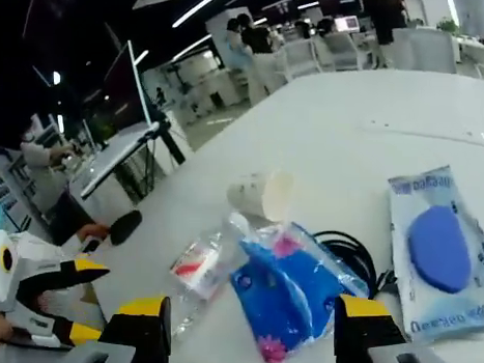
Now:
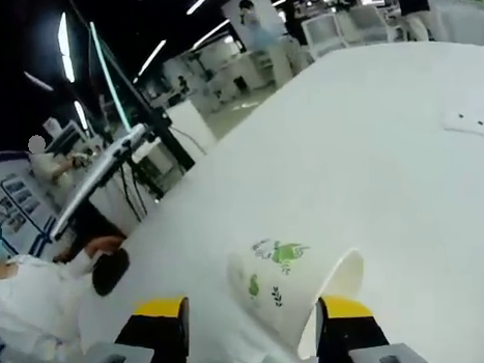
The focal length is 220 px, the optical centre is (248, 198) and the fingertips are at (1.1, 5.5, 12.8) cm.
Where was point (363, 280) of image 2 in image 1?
[290, 193]
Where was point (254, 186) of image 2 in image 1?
[235, 167]
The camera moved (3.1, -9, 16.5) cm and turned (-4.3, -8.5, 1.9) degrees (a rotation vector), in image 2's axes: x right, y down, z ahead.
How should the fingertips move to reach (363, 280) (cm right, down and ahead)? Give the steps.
In image 1: (290, 193)
Lens distortion: too large to triangulate
Depth ≈ 14.7 cm
Right of the camera ≈ 9.0 cm
Down from the camera ≈ 6.4 cm
From the fingertips = (right, down, depth) - fingertips = (9.0, 6.4, 14.7) - (1.1, 5.5, 12.8) = (7.9, 0.9, 1.9) cm
Between the fingers? no
